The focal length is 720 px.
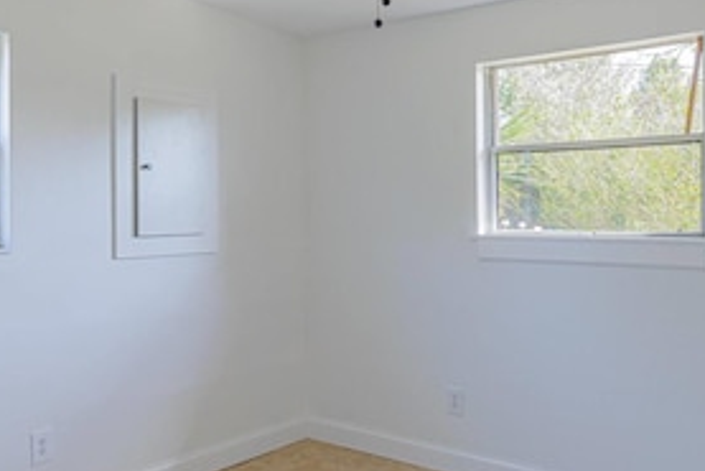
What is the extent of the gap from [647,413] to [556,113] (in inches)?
53.9

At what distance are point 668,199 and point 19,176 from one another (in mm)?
2625

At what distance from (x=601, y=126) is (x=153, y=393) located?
237 cm

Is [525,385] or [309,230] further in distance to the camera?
[309,230]

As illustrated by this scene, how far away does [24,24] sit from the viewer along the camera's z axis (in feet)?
9.28

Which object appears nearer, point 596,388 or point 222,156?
point 596,388

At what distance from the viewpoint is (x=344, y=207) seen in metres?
3.96

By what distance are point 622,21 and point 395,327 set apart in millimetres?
1847

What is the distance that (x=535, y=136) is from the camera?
11.0ft

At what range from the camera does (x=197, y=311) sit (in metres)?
3.59

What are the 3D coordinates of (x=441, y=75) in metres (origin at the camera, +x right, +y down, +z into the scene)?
(0.45, -0.81, 3.55)

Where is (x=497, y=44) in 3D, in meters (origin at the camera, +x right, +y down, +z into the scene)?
(0.70, -0.91, 3.36)

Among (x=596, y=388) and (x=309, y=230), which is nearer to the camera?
(x=596, y=388)

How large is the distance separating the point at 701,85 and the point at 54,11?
2646mm

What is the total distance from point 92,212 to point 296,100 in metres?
1.43

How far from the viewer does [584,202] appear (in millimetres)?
3181

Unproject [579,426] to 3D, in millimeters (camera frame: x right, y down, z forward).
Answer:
(1002, 835, 3168)

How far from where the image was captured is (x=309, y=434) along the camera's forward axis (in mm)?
4133

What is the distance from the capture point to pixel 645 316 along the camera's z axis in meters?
2.97

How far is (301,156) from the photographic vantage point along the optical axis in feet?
13.6

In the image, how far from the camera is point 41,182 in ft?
9.58
